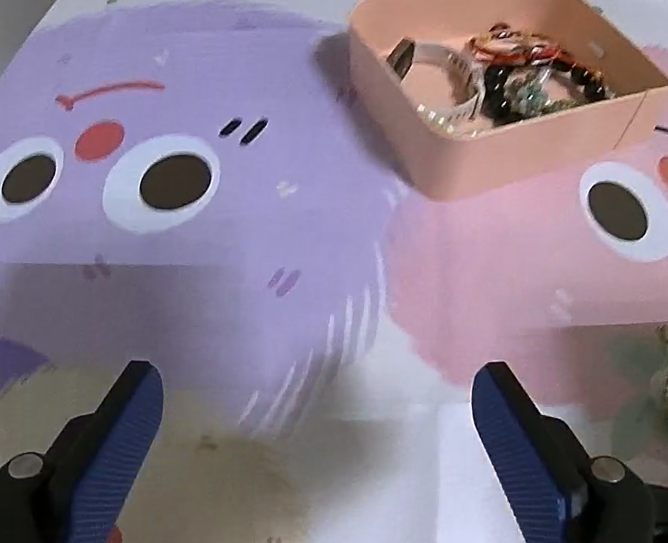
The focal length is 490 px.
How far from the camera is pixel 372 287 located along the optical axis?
0.216 metres

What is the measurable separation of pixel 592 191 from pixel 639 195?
3.5cm

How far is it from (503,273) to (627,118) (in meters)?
0.126

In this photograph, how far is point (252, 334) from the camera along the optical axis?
0.205 m

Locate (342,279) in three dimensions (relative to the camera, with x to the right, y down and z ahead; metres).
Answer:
(0.004, 0.004, 0.218)

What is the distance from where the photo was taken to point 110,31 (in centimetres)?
32.2

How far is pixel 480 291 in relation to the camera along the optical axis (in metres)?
0.215

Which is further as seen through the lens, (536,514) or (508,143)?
(508,143)

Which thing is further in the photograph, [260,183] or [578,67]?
[578,67]

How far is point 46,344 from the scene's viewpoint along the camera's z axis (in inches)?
7.82

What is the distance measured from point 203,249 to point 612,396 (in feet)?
0.663

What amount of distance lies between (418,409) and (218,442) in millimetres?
80

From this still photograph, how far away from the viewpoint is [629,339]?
0.202 metres

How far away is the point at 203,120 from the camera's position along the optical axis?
0.881ft

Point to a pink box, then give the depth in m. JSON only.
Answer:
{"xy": [512, 165], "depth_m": 0.230}

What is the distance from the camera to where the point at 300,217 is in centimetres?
23.5

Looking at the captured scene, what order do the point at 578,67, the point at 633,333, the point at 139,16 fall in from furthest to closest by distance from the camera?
the point at 139,16 > the point at 578,67 > the point at 633,333

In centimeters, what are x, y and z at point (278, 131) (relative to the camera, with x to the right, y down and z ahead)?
(-3.1, -7.8, 26.3)
